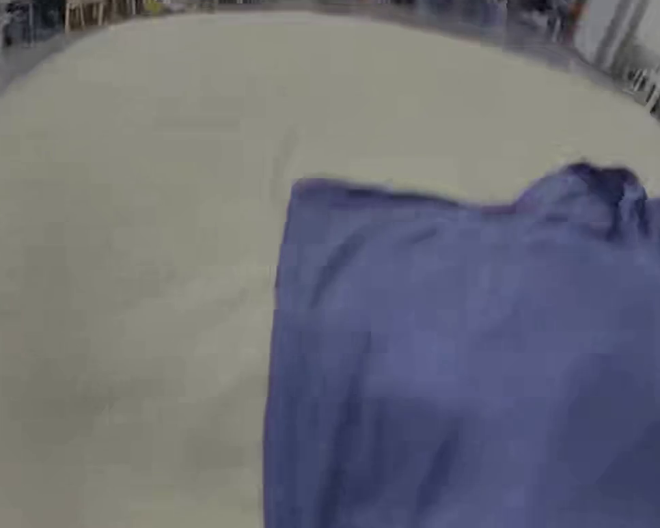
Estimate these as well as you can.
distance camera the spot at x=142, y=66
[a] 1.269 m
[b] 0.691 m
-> b
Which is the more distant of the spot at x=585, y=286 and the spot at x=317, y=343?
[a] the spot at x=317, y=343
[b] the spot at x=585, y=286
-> b
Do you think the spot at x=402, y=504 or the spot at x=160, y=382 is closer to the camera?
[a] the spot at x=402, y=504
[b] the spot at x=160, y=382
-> a
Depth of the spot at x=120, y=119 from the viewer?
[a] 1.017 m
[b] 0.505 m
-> b
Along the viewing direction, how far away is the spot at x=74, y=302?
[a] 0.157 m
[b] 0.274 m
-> b
